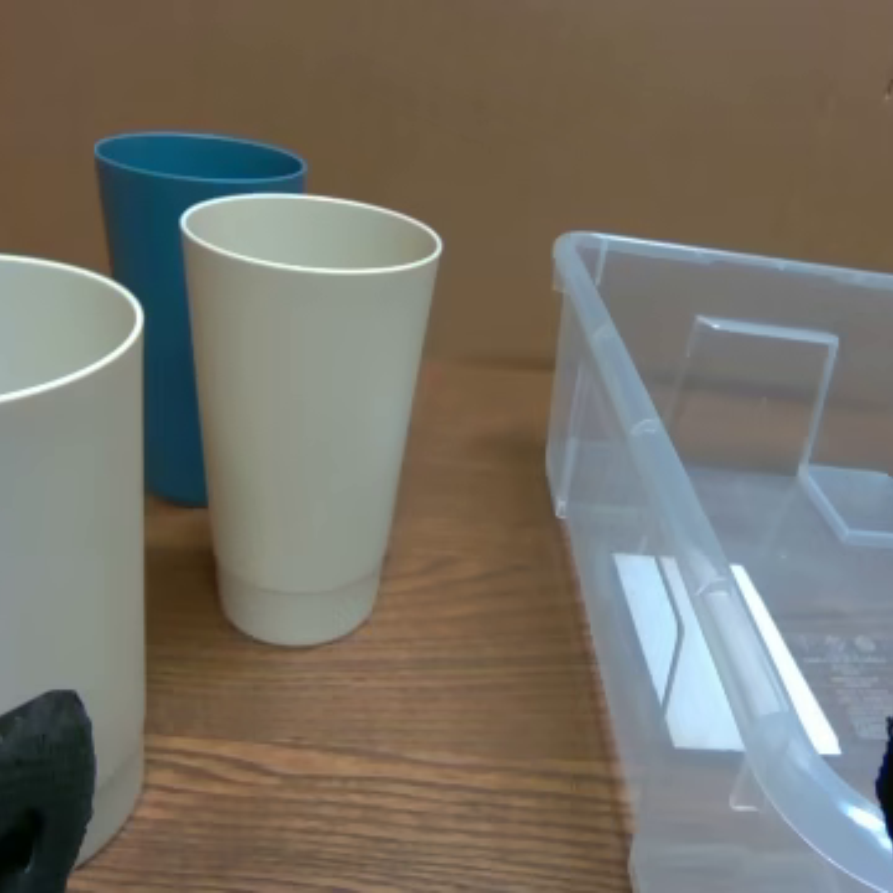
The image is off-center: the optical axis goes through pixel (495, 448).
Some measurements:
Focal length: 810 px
Prompt: Relative to the gripper's fingertips, what are the x, y and z of the dark blue cup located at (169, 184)? Camera axes x forward, y right, z up; units cm.
Response: 21.9, -12.6, 13.7

